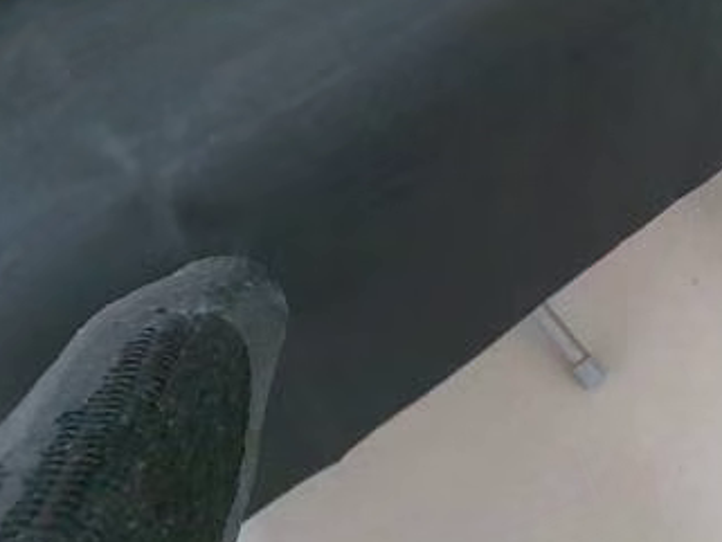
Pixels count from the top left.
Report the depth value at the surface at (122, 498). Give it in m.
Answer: approximately 0.070 m
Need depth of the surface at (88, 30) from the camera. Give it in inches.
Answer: approximately 9.3 in
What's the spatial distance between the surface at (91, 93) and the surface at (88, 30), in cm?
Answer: approximately 2.2 cm
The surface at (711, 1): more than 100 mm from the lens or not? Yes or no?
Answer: yes
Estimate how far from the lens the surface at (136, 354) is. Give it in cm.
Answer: approximately 7.8 cm
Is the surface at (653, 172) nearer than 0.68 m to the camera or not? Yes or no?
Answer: yes
